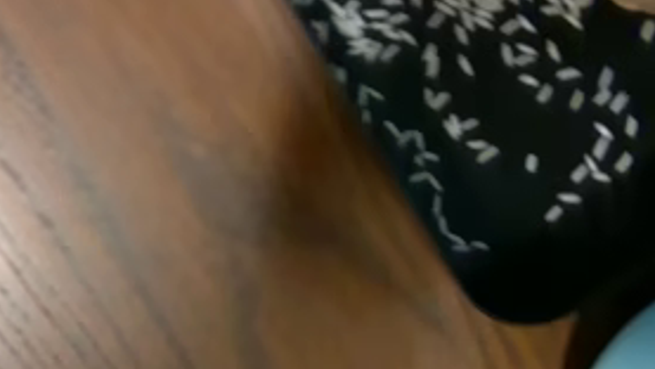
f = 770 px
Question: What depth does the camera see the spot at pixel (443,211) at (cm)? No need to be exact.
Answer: 26 cm

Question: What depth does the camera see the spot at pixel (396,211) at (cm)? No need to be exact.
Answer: 26 cm

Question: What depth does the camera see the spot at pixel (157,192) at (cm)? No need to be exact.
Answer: 24 cm

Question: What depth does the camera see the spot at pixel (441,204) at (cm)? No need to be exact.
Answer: 26 cm

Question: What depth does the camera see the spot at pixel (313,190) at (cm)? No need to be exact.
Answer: 25 cm

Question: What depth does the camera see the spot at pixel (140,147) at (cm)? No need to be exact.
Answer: 24 cm

